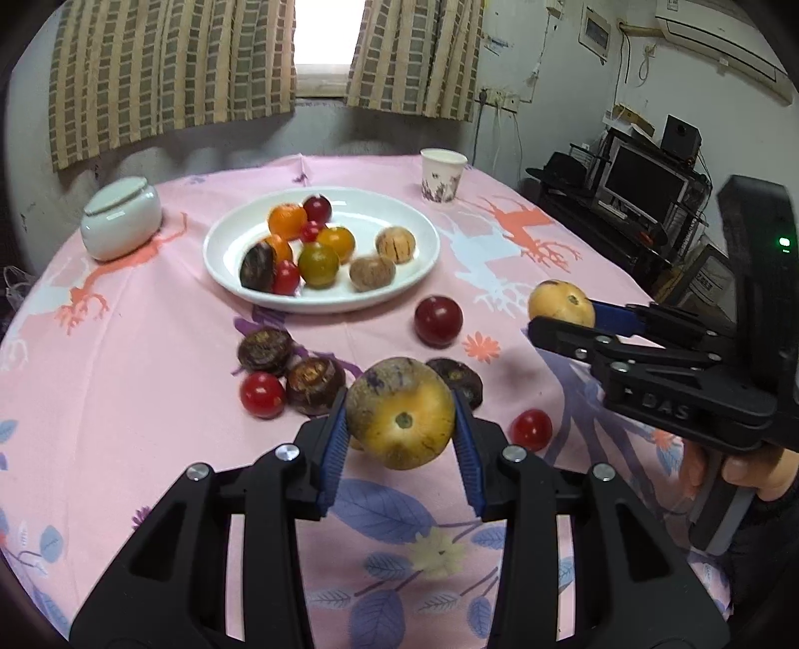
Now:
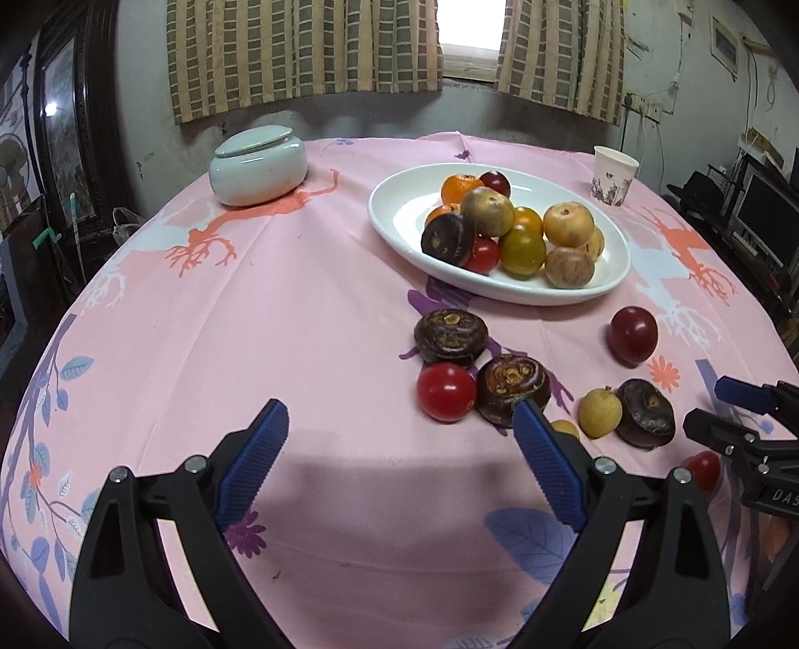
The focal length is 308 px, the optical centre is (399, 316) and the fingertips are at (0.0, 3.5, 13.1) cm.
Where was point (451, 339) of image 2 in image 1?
[260, 352]
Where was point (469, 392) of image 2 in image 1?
[275, 392]
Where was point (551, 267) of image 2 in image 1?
[352, 275]
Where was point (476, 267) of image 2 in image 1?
[281, 289]
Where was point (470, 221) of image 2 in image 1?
[271, 251]
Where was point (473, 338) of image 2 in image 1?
[277, 349]
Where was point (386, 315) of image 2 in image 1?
[220, 341]
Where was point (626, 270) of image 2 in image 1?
[431, 263]
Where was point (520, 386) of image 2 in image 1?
[316, 380]
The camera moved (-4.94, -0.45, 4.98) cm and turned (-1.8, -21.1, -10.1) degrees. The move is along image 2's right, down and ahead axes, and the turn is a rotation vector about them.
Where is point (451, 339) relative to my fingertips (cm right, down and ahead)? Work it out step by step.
In image 1: (260, 352)
Lens distortion: too large to triangulate
Depth by eye ≈ 16.4 cm
Right of the camera = (x - centre x) * depth / focal length = (451 - 399) * 16.4 / 308 = 2.8 cm
Down from the camera = (y - centre y) * depth / focal length = (339 - 316) * 16.4 / 308 = 1.2 cm
From the fingertips = (right, down, depth) - fingertips = (2.8, 1.2, 16.4) - (0.0, 3.5, 13.1) = (2.8, -2.3, 3.3) cm
Between the fingers? no
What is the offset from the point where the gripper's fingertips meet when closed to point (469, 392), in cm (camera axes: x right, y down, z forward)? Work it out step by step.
In image 1: (275, 392)
Lens distortion: too large to triangulate
Depth by eye ≈ 14.3 cm
Right of the camera ≈ 3.4 cm
Down from the camera ≈ 3.7 cm
From the fingertips = (right, down, depth) - fingertips = (3.4, 3.7, 14.3) - (0.0, 3.5, 13.1) = (3.4, 0.2, 1.2) cm
Between the fingers? maybe
